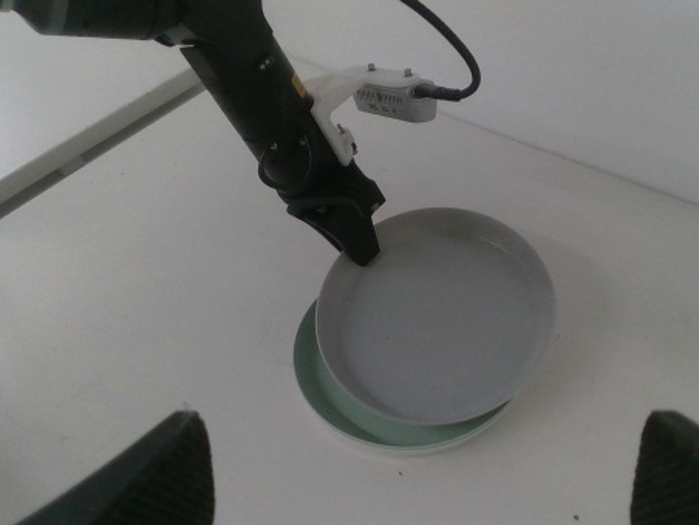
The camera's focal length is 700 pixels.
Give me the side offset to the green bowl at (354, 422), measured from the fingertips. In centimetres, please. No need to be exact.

I'd say 3 cm left.

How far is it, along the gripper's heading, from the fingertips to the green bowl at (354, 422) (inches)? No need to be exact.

14 in forward.

